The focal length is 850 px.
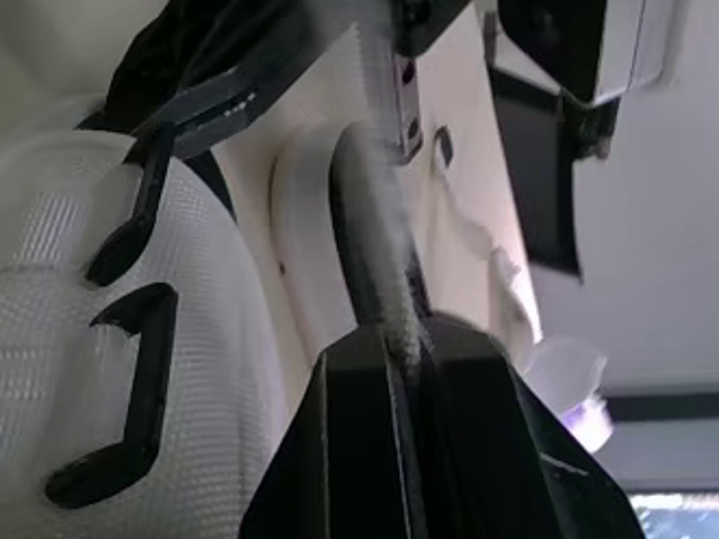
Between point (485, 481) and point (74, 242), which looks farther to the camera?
point (74, 242)

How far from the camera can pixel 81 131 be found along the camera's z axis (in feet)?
0.533

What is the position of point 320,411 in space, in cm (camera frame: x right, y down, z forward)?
(-0.4, 1.4, 8.0)

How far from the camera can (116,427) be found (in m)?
0.113

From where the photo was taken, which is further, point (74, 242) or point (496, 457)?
point (74, 242)

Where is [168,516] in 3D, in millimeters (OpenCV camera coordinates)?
(-25, 32, 107)

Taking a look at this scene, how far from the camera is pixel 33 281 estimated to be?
128mm

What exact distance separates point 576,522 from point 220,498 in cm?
6.3

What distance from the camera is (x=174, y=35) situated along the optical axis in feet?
0.596

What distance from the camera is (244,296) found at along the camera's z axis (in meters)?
0.156

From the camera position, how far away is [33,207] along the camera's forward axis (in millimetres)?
140

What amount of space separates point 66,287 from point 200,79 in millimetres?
60

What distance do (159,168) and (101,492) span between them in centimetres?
6.5

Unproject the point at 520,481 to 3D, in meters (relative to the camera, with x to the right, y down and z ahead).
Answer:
(0.012, 0.016, 0.065)

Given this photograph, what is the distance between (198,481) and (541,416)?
56 mm

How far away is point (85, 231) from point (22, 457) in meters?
0.044

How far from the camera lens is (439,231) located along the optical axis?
1.794 ft

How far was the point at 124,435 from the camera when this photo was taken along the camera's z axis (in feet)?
0.368

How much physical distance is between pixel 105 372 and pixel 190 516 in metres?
0.025

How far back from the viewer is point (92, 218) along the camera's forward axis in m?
0.142
